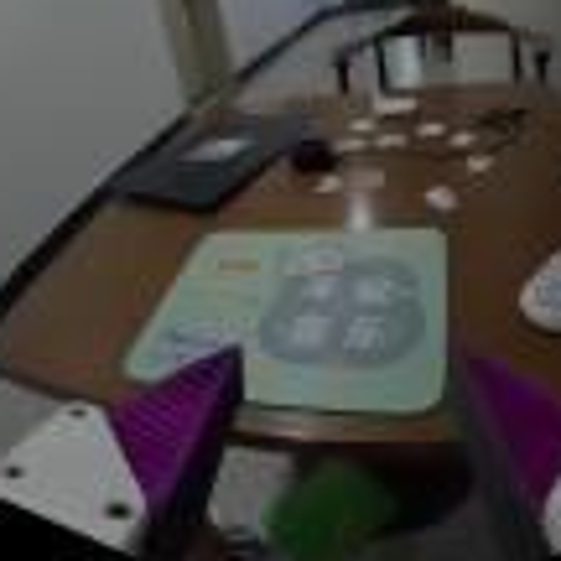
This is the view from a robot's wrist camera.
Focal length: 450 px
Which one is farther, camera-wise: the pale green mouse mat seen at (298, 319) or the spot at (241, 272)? Between the pale green mouse mat seen at (298, 319) and the spot at (241, 272), the one lying at greater depth is the spot at (241, 272).
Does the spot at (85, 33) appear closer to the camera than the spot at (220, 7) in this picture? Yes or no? Yes.
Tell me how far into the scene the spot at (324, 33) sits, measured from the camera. The estimated depth of the spot at (324, 33) from the camera is 5478 mm.
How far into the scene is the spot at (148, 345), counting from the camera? The spot at (148, 345) is at a depth of 396 mm.
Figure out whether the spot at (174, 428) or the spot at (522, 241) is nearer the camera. Of the spot at (522, 241) and the spot at (174, 428), the one in front from the camera's view is the spot at (174, 428).
